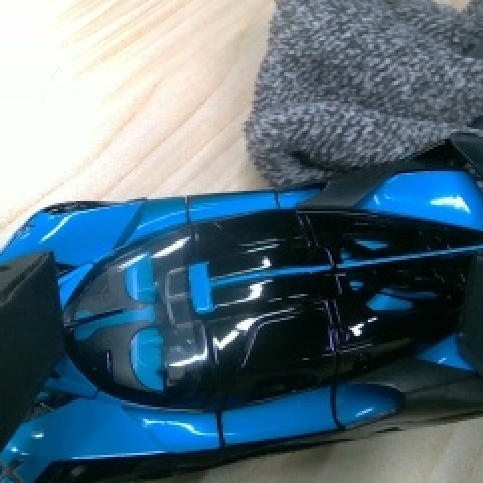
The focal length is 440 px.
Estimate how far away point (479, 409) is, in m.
0.092
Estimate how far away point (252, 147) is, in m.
0.135
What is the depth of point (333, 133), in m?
0.122
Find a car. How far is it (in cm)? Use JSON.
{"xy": [260, 304], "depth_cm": 9.0}
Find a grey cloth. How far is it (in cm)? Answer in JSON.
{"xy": [373, 85], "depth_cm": 12.3}
